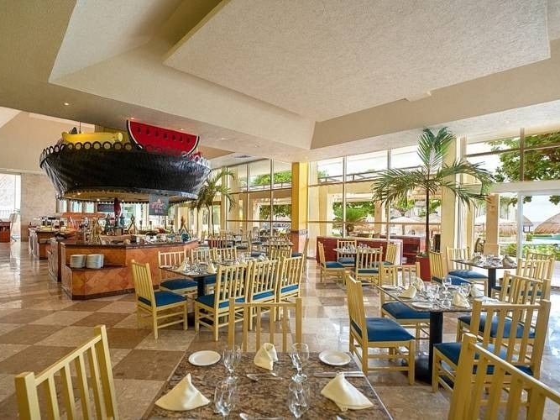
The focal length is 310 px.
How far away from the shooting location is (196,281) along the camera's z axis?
4.73 m

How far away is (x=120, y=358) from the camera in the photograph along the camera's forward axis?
10.6 feet

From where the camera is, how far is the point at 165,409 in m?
1.28

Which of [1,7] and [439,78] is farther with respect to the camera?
[439,78]

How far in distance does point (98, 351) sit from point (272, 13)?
3591 mm

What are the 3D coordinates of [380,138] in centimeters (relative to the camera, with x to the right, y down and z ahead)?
(237, -170, 750)

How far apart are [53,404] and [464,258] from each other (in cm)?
752

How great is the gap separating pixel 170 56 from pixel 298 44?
1.88 meters

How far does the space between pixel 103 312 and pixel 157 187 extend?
8.40 ft

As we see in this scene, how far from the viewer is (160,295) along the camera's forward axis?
405 centimetres

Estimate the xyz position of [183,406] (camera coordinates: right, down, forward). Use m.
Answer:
(-0.40, 0.81, 1.28)

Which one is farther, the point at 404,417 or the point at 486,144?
the point at 486,144

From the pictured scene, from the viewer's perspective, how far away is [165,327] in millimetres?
4175

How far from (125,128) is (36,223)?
12.5m

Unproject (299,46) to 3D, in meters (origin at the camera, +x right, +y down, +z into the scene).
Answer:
(0.25, -2.17, 4.17)

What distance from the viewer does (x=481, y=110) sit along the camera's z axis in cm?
581

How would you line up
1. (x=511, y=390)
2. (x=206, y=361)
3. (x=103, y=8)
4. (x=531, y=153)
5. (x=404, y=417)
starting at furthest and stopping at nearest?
(x=531, y=153)
(x=103, y=8)
(x=404, y=417)
(x=206, y=361)
(x=511, y=390)

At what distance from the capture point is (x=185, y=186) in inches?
152

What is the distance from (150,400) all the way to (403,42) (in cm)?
484

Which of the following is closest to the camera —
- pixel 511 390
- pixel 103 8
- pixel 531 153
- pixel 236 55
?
pixel 511 390

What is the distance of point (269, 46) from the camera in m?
4.17

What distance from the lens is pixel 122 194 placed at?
434cm

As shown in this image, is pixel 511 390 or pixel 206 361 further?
pixel 206 361
